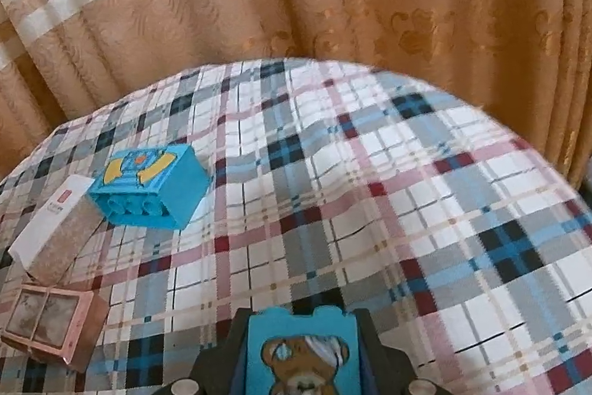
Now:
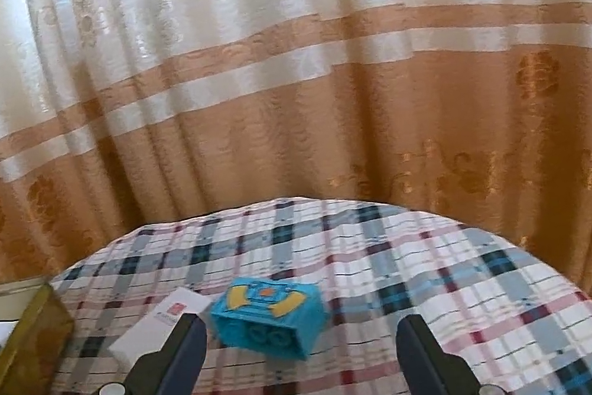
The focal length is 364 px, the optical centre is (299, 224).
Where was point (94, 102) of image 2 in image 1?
[7, 22]
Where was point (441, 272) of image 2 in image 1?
[340, 118]
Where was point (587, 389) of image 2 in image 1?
[524, 263]
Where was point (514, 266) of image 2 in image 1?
[432, 108]
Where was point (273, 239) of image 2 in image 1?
[172, 110]
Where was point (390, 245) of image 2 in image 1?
[288, 97]
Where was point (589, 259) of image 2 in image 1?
[553, 130]
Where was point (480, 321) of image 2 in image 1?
[381, 170]
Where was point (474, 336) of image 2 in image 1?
[372, 188]
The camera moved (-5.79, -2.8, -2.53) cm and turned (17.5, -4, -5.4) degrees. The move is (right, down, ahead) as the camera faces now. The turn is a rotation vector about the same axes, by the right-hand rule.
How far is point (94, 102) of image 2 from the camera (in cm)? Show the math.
In image 1: (7, 22)
Lens distortion: too large to triangulate
Estimated depth ~ 40.6 cm
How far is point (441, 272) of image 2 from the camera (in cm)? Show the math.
In image 1: (340, 118)
Lens distortion: too large to triangulate
Estimated depth ~ 24.4 cm
